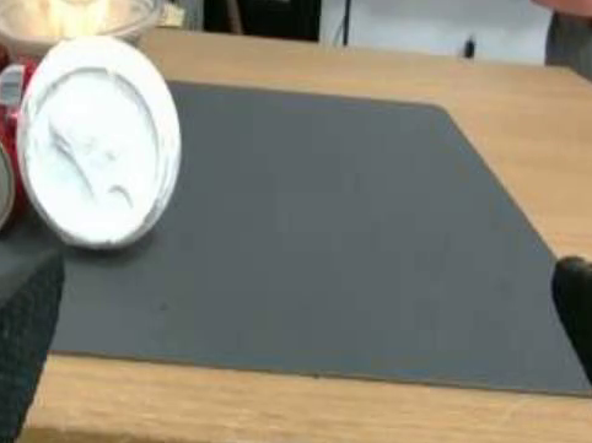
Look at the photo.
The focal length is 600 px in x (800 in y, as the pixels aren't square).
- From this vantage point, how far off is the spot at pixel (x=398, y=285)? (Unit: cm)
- Approximately 31.8 cm
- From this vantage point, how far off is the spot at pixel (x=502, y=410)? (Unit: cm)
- Approximately 24.8 cm
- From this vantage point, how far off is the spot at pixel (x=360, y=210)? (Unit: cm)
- Approximately 39.0 cm
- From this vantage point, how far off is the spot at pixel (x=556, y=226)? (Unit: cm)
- Approximately 39.2 cm
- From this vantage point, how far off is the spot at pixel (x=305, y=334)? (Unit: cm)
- Approximately 27.7 cm
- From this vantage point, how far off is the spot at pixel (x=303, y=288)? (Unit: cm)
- Approximately 30.8 cm
